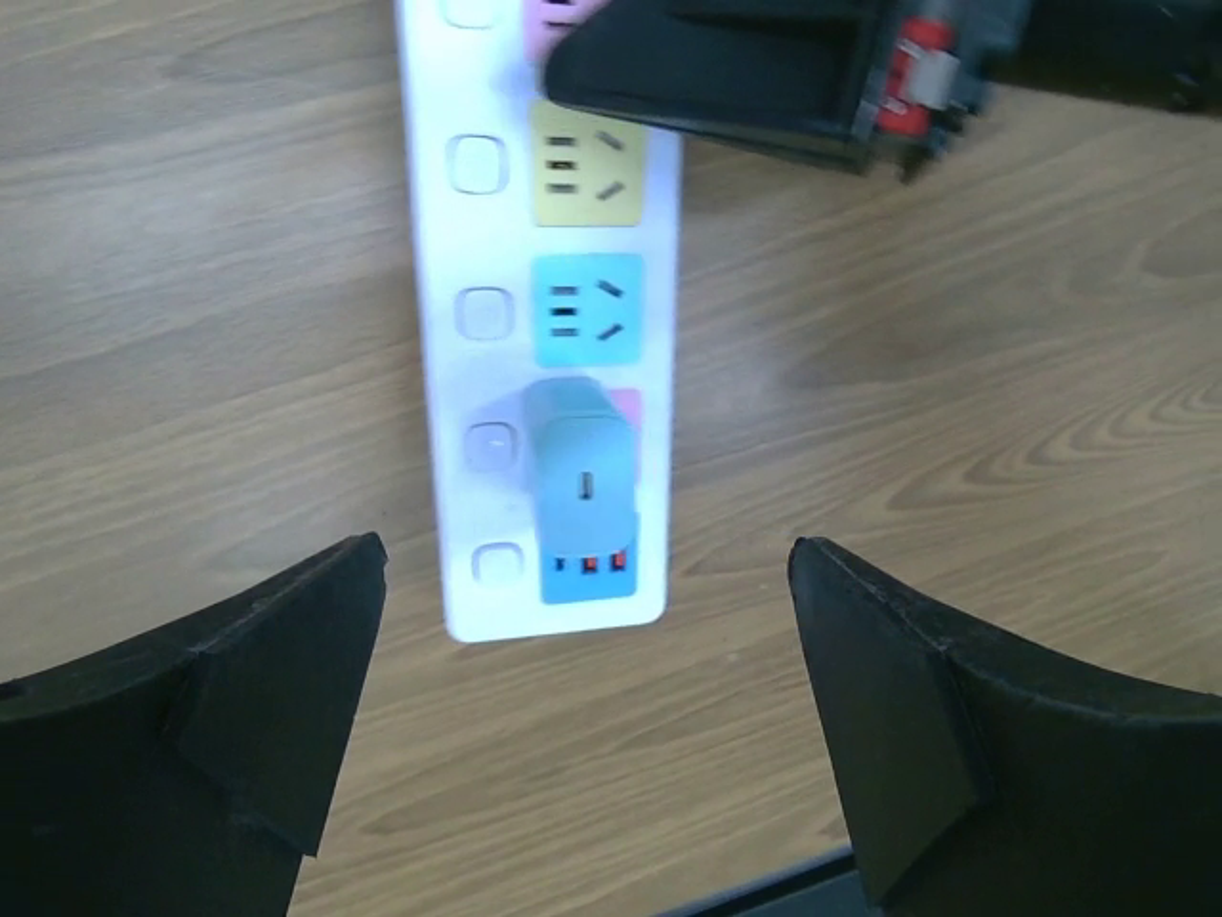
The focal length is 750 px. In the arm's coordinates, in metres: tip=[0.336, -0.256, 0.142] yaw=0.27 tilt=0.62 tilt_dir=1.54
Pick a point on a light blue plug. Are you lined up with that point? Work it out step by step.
Light blue plug: pixel (583, 444)
Where the gripper would land if lowered vertically: (553, 472)
Error right in the picture ≈ 0.008 m
Error up in the picture ≈ 0.007 m
Picture right, in the arm's axes = (cos(yaw), sin(yaw)) = (cos(0.27), sin(0.27)) = (0.964, 0.267)
Picture up, in the arm's axes = (-sin(yaw), cos(yaw)) = (-0.267, 0.964)
Move = error right × picture right + error up × picture up = 0.008 × (0.964, 0.267) + 0.007 × (-0.267, 0.964) = (0.006, 0.009) m
Target = tip + move = (0.336, -0.256) + (0.006, 0.009) = (0.342, -0.247) m
Length of the move = √(0.006² + 0.009²) = 0.011 m
Lined up (within 0.02 m)? 0.011 < 0.02, so yes
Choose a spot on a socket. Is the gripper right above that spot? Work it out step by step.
Socket: pixel (587, 297)
Where the gripper would land if lowered vertically: (553, 472)
Error right in the picture ≈ 0.017 m
Error up in the picture ≈ 0.042 m
Picture right, in the arm's axes = (cos(yaw), sin(yaw)) = (cos(0.27), sin(0.27)) = (0.964, 0.267)
Picture up, in the arm's axes = (-sin(yaw), cos(yaw)) = (-0.267, 0.964)
Move = error right × picture right + error up × picture up = 0.017 × (0.964, 0.267) + 0.042 × (-0.267, 0.964) = (0.005, 0.045) m
Target = tip + move = (0.336, -0.256) + (0.005, 0.045) = (0.341, -0.211) m
Length of the move = √(0.005² + 0.045²) = 0.045 m
Lined up (within 0.02 m)? 0.045 ≥ 0.02, so no
